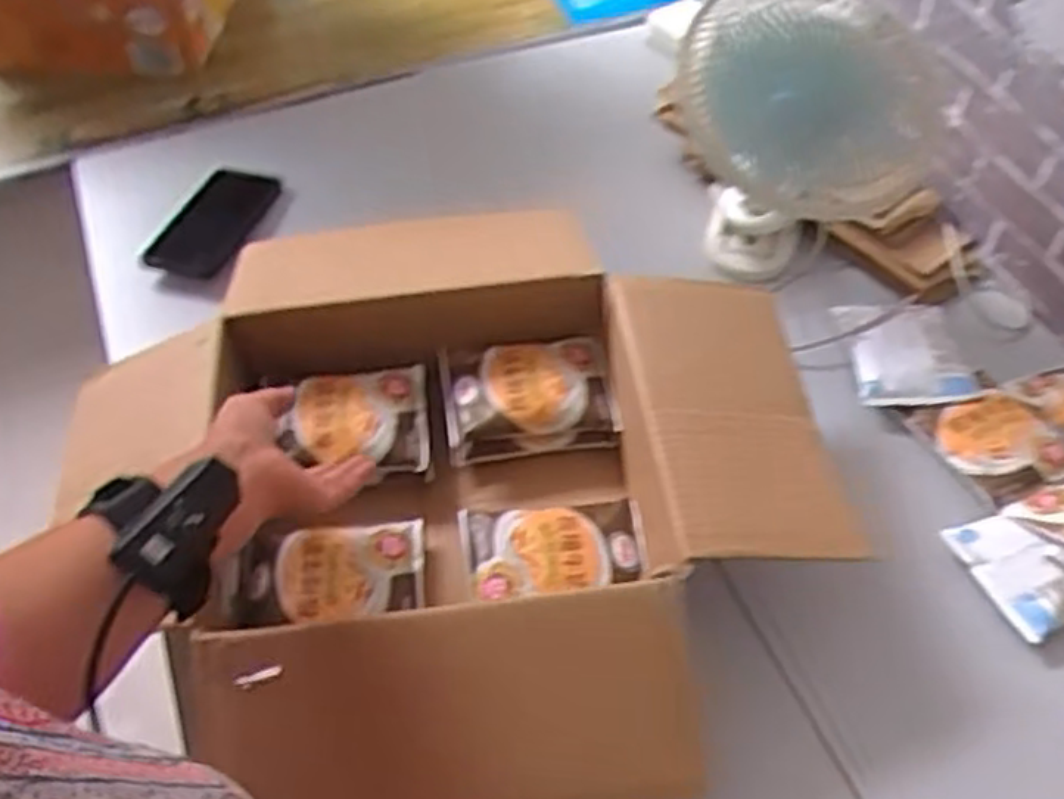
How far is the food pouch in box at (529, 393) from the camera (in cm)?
82.1
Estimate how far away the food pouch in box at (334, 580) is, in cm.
75.3
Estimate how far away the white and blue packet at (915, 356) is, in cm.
88.7
